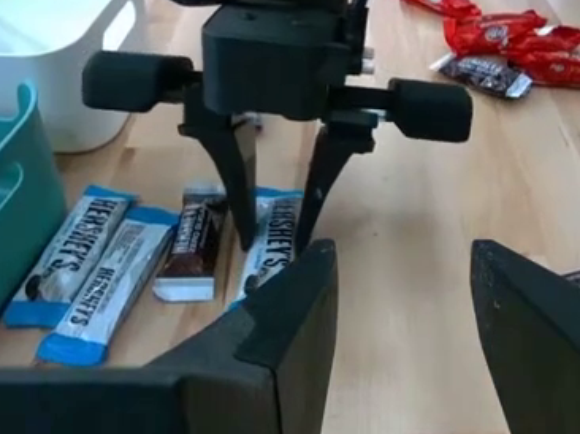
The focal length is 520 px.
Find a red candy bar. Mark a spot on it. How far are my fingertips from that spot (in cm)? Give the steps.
Where the fingertips would meet: at (407, 261), depth ≈ 11.0 cm
Red candy bar: at (479, 34), depth ≈ 41.8 cm
Ahead = object depth − fingertip depth = 41.8 − 11.0 = 30.8 cm
Right of the fingertips ≈ 8.8 cm
Down from the fingertips ≈ -13.1 cm
Total distance = √(ahead² + right² + down²) = √(30.8² + 8.8² + (-13.1)²) = 34.6 cm
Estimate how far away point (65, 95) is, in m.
0.31
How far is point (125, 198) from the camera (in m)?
0.30
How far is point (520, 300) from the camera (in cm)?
8.0
